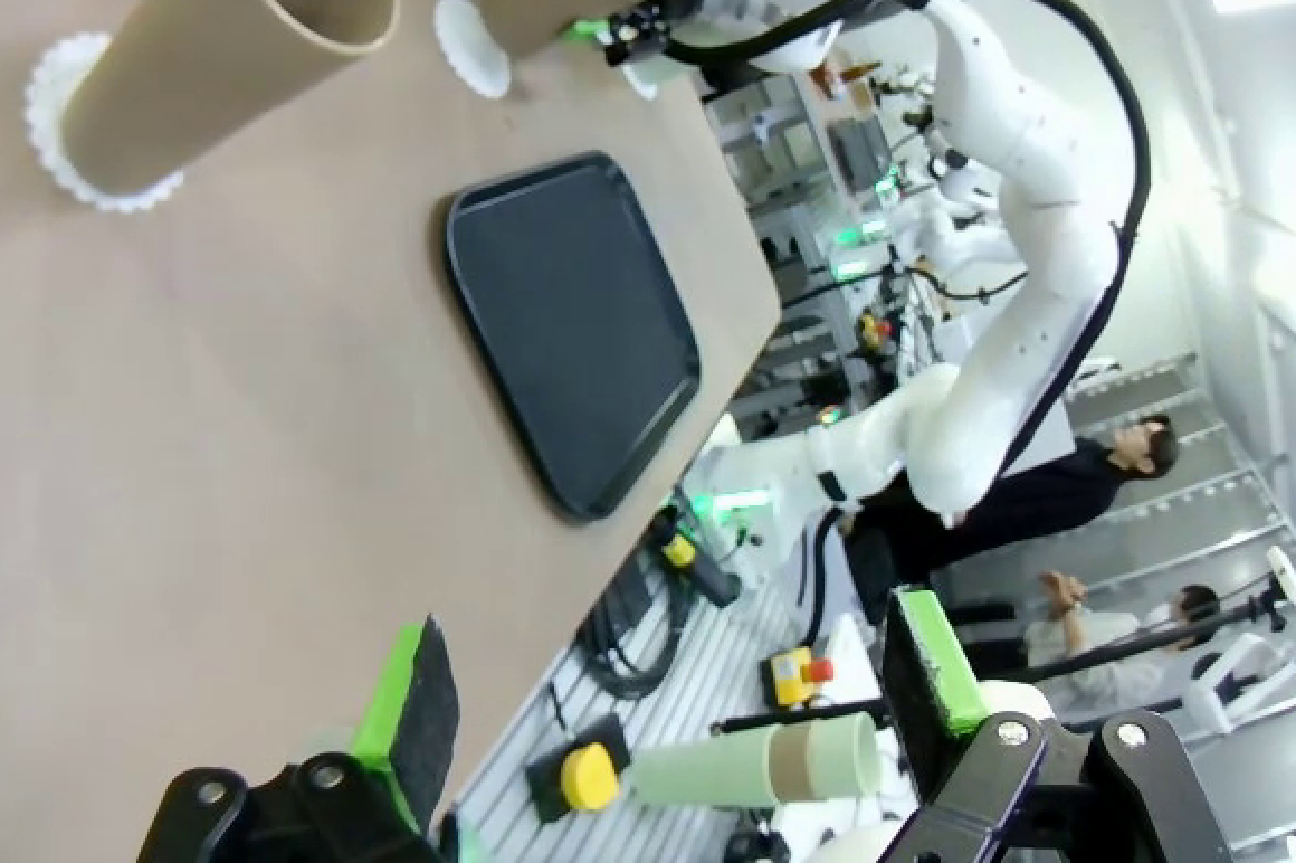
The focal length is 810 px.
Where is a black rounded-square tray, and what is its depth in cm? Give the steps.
Pixel: (575, 329)
Edges: (515, 178), (644, 468)
Apparent size = sqrt((644 - 515)**2 + (468 - 178)**2) = 317 px
True size ~ 25.2 cm
Distance from the camera = focal length * true size / apparent size = 810 * 25.2 / 317 = 64.4 cm
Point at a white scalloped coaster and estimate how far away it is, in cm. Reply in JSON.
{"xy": [48, 126], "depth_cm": 31.7}
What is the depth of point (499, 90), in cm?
65.5
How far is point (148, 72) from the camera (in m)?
0.261
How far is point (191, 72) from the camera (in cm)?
25.8
